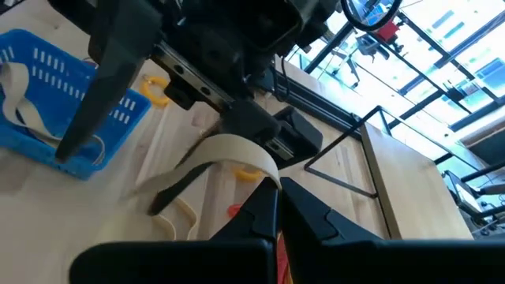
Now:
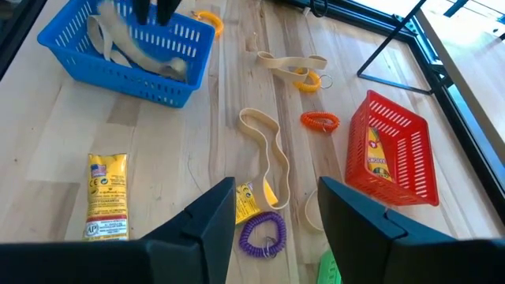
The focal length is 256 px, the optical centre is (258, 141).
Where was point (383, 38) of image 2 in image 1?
[338, 134]
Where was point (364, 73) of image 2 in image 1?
[311, 167]
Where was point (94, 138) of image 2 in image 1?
out of view
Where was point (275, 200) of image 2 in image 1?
out of view
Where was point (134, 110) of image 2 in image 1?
[25, 170]
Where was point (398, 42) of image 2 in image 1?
[352, 139]
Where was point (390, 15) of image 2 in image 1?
[348, 113]
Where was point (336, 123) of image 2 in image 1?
hidden
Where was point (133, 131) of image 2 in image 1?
[7, 201]
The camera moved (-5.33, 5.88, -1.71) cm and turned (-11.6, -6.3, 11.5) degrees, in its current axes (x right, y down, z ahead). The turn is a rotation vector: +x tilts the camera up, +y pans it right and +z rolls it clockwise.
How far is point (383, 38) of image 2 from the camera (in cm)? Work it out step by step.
In image 1: (338, 134)
Lens distortion: small
Without the rotation = (338, 134) rotated by (11.6, 6.3, -11.5) degrees = (365, 60)
Shift in y = 60 - 38 = 22 px
Pixels from centre = 60 - 141 = -81 px
Depth = (focal length · move down - pixels from centre · move ahead) / shift = (256 · 5.88 - (-81) · (-1.71)) / 22 = (1505.28 - 138.51) / 22 = 1366.77 / 22 = 62.1 cm
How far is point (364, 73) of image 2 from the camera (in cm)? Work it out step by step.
In image 1: (311, 167)
Lens distortion: small
Without the rotation = (311, 167) rotated by (11.6, 6.3, -11.5) degrees = (340, 101)
Shift in y = 101 - 73 = 28 px
Pixels from centre = 101 - 141 = -40 px
Depth = (focal length · move down - pixels from centre · move ahead) / shift = (256 · 5.88 - (-40) · (-1.71)) / 28 = (1505.28 - 68.4) / 28 = 1436.88 / 28 = 51.3 cm
